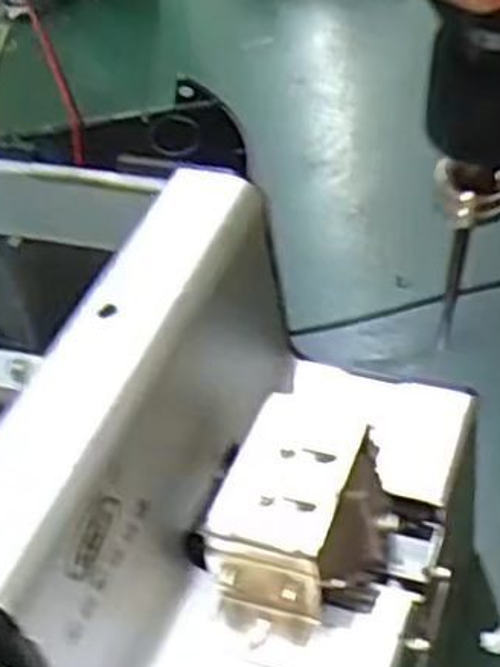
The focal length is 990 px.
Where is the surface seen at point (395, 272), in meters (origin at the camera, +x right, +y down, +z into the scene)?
(0.063, -0.026, 0.428)

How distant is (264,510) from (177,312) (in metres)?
0.05

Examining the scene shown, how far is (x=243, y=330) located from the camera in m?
0.28

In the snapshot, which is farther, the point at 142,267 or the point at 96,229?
the point at 96,229

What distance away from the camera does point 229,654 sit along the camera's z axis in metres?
0.24

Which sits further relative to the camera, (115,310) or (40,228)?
(40,228)

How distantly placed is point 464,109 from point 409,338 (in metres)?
0.20

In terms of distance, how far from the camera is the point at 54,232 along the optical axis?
28.4cm

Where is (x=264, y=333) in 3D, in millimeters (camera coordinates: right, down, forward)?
(5, 0, 287)

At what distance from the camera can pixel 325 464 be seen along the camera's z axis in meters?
0.23

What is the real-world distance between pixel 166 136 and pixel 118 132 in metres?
0.02

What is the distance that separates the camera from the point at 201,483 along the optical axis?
0.26 m

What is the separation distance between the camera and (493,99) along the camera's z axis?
0.640ft

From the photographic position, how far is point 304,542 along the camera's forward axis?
0.708 ft

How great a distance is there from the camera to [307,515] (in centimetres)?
22.0

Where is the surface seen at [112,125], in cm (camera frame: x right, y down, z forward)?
(-5.6, -8.6, 42.1)

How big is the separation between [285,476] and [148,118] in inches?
9.22

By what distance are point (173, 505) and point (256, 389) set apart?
0.05 meters

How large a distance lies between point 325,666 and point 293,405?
6.2 centimetres

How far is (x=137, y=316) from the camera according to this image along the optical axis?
218 mm
